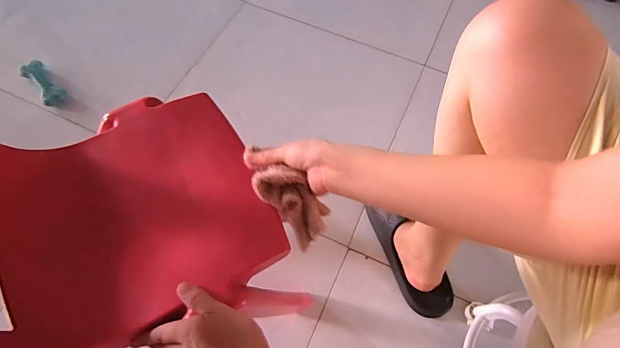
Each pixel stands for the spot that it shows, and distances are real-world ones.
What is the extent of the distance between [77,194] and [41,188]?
0.126 feet

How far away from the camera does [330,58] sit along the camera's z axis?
3.143 feet

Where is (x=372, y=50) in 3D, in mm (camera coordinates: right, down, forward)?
(162, -322, 980)

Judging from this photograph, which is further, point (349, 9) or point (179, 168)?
point (349, 9)

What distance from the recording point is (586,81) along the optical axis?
347 mm

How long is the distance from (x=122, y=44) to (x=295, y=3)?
469 mm

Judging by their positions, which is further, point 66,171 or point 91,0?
point 91,0

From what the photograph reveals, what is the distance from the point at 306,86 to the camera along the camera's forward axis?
2.996 feet

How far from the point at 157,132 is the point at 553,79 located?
46.3 cm

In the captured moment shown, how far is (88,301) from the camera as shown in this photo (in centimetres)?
41.9

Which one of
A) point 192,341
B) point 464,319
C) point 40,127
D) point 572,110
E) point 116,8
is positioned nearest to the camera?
point 572,110

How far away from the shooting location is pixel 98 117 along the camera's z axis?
2.802ft

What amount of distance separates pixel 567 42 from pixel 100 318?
54.4 centimetres

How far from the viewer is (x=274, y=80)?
3.005ft

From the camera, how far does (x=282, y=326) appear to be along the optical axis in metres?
0.684

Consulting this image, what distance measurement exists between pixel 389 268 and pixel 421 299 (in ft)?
0.252

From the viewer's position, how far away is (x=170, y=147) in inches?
19.93

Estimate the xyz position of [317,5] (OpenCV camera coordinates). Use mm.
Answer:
(20, -471, 1055)

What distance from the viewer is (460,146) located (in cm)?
44.6

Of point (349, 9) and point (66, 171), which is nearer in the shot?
point (66, 171)

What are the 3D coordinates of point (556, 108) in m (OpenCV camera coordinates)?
(0.232, -0.062, 0.355)

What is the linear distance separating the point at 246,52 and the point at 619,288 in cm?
85.1

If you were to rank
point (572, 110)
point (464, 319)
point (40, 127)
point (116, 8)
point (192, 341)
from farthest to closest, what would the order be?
point (116, 8)
point (40, 127)
point (464, 319)
point (192, 341)
point (572, 110)
